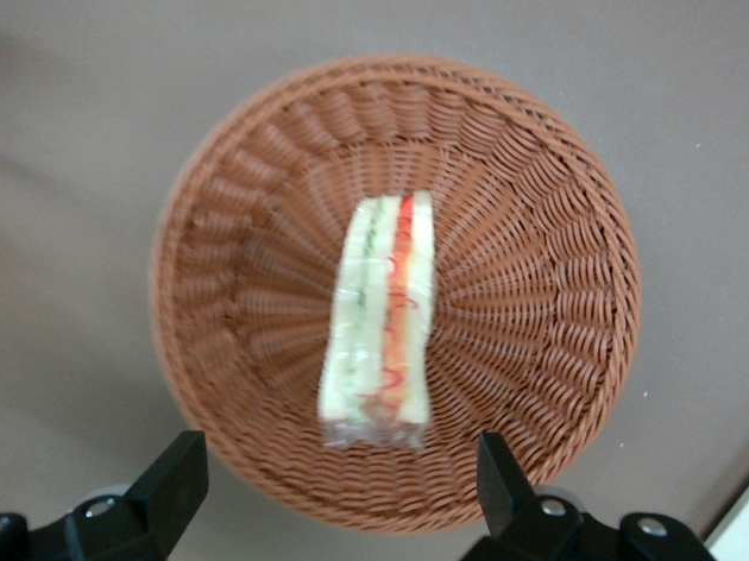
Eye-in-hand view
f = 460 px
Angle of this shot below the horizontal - 79°
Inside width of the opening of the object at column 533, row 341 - 0.27 metres
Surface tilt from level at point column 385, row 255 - 38°
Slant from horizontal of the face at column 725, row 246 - 0°
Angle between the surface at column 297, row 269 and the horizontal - 5°
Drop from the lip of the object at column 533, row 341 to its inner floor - 0.05 metres
